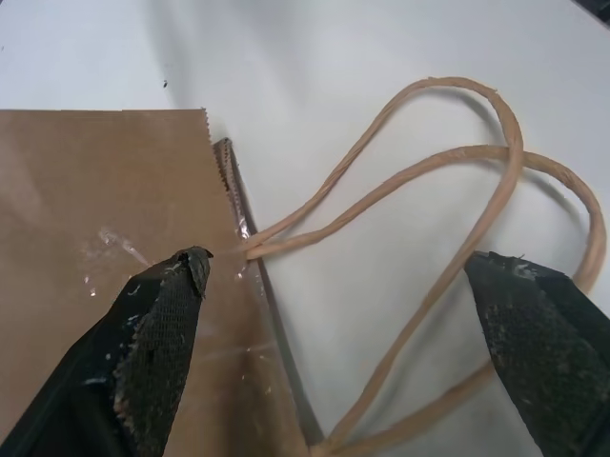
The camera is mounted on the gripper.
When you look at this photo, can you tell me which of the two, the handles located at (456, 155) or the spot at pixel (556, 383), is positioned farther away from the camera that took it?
handles located at (456, 155)
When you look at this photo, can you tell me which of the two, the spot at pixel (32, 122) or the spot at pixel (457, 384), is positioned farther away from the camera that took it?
spot at pixel (32, 122)
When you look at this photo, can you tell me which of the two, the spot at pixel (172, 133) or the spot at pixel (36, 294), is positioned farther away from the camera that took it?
spot at pixel (172, 133)
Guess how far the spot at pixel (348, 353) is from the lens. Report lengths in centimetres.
11.0
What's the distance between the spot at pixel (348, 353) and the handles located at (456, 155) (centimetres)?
6.7
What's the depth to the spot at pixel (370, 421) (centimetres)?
10.1
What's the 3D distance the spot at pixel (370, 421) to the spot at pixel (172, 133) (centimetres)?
12.4
